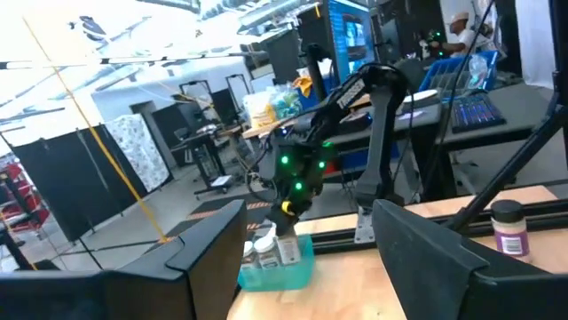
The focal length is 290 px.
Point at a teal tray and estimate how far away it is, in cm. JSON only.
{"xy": [290, 276], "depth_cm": 63.8}
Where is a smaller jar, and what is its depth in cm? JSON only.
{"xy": [508, 219], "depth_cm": 48.5}
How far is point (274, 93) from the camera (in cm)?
240.0
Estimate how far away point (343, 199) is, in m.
2.857
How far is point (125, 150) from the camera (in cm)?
536.8
